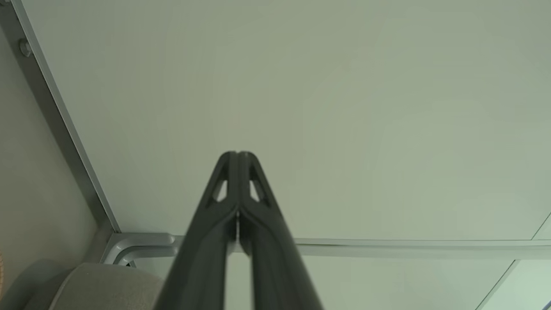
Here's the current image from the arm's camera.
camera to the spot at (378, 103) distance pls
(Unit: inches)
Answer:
roughly 24.6 in
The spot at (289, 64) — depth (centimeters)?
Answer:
roughly 57.4 cm
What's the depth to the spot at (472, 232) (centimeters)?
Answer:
roughly 88.4 cm
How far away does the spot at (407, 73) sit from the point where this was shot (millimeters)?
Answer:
roughly 584 mm
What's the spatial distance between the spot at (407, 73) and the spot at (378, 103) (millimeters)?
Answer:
roughly 73 mm
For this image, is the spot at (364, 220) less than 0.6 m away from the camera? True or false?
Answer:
false
